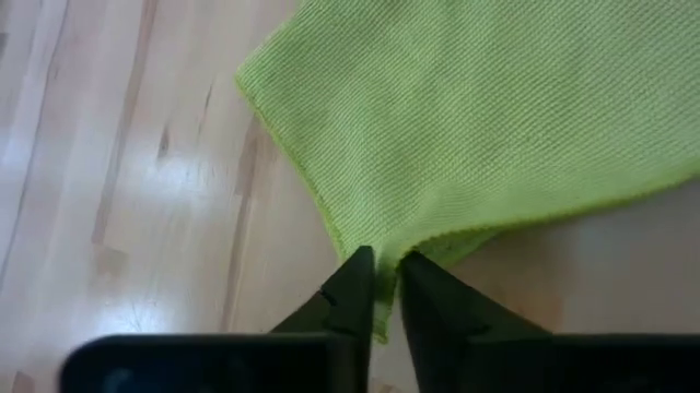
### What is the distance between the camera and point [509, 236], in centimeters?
Close to 13.0 cm.

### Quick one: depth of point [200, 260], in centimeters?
The camera is 18.0 cm from point [200, 260].

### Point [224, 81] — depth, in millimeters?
Close to 192 mm.

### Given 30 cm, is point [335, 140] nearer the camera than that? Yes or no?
yes

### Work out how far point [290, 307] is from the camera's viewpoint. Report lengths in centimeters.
It's 15.9 cm away.

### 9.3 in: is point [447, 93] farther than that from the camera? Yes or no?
no

